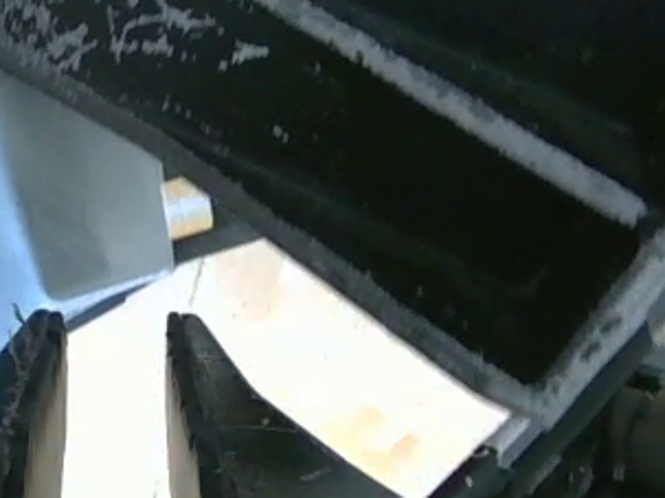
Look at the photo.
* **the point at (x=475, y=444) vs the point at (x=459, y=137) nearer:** The point at (x=459, y=137)
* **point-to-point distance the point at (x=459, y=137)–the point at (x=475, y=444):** 22.9 centimeters
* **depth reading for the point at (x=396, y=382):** 27.3 centimeters
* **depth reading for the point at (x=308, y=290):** 23.2 centimeters
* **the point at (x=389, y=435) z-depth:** 27.7 centimeters
